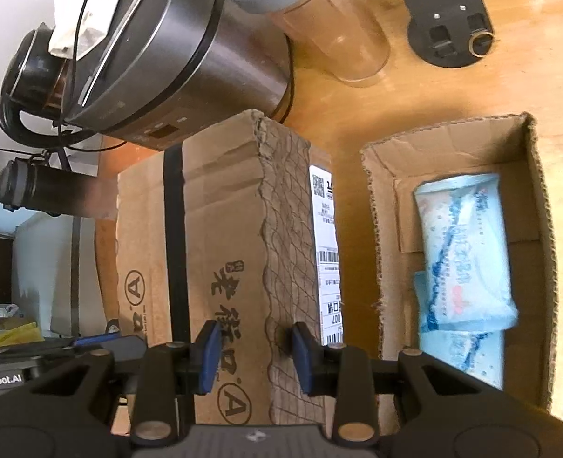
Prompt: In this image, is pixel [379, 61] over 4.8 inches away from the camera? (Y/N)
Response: Y

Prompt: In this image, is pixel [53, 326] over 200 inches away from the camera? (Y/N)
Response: N

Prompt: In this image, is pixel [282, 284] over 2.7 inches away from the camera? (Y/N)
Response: Y

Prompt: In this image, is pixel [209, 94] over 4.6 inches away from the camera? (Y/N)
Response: Y

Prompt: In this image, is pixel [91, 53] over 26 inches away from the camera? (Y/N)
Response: N

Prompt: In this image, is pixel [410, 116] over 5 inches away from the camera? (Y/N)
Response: Y

